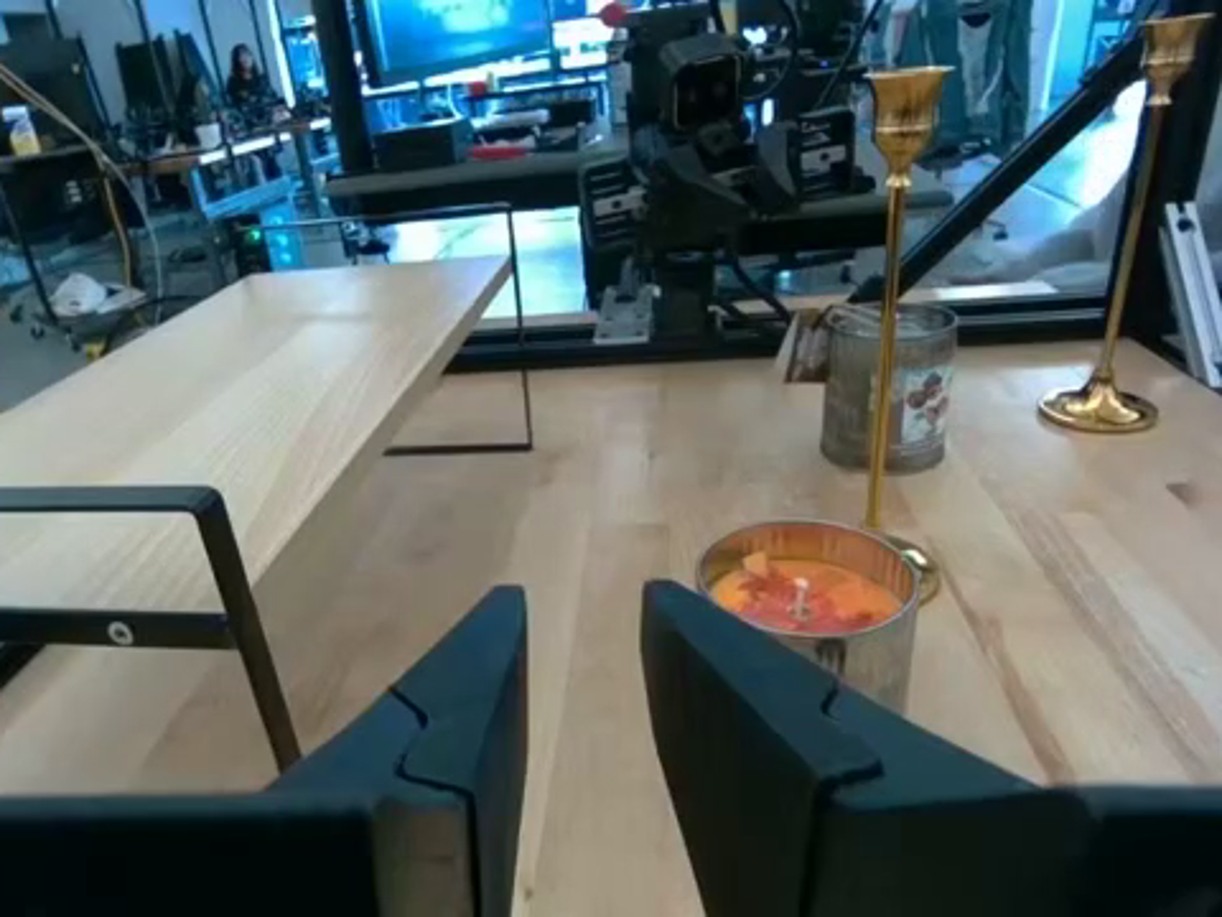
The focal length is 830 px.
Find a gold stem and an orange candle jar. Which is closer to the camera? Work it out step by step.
Gold stem: pixel (1159, 110), depth: about 52.5 cm
Orange candle jar: pixel (808, 576), depth: about 31.3 cm
Comparison: 31.3 < 52.5
Closer to the camera: orange candle jar
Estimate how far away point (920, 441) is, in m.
0.513
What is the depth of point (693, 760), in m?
0.085
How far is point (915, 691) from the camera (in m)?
0.355
